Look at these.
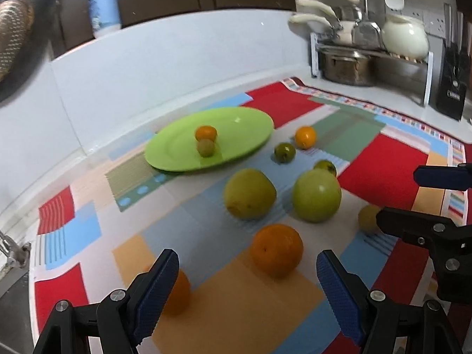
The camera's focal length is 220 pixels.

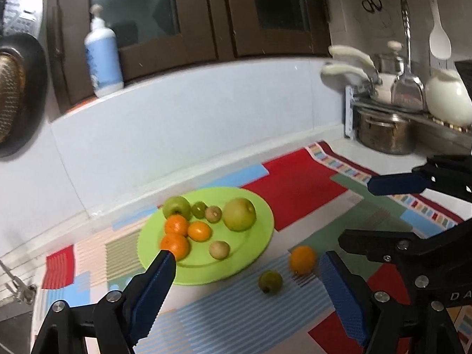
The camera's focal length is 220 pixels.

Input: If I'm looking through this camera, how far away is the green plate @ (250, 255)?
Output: Approx. 26.9 cm.
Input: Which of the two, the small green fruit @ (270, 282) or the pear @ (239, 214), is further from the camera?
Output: The pear.
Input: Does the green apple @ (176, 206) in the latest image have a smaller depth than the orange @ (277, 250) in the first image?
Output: No.
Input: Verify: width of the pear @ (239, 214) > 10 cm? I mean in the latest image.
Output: No.
